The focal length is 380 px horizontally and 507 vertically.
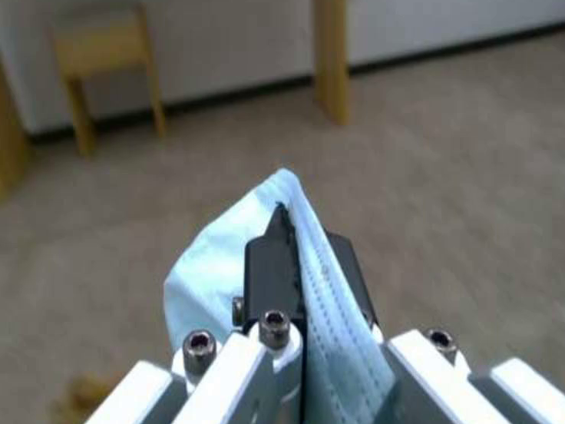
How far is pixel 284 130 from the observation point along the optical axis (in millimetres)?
1519

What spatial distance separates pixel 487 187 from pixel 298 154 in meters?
0.591

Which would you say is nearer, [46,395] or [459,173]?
[46,395]

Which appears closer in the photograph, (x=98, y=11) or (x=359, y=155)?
(x=359, y=155)

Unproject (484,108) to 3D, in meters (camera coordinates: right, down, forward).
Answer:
(0.757, -0.291, 1.459)

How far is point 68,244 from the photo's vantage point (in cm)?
108.8

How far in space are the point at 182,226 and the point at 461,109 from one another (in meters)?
1.097

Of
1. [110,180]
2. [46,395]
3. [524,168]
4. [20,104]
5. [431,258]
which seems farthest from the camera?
[20,104]

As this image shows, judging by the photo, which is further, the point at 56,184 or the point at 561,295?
the point at 56,184

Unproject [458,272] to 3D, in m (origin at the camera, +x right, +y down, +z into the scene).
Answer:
(0.395, 0.102, 0.857)

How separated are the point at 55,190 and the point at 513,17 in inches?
84.55

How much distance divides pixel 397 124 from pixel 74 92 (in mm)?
1314

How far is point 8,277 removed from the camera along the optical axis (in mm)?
999

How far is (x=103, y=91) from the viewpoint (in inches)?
66.55

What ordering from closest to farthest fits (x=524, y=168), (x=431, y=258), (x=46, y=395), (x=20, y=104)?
(x=46, y=395) → (x=431, y=258) → (x=524, y=168) → (x=20, y=104)

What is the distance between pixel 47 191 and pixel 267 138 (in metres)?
0.860

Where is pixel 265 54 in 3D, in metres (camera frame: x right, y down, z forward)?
(-0.082, -0.559, 1.790)

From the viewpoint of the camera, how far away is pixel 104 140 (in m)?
1.678

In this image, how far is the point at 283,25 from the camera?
5.783ft

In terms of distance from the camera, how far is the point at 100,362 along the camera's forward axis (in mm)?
750

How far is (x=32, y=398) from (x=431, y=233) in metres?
0.940

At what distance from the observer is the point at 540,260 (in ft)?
2.826

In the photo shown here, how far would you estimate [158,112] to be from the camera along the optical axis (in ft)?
5.145
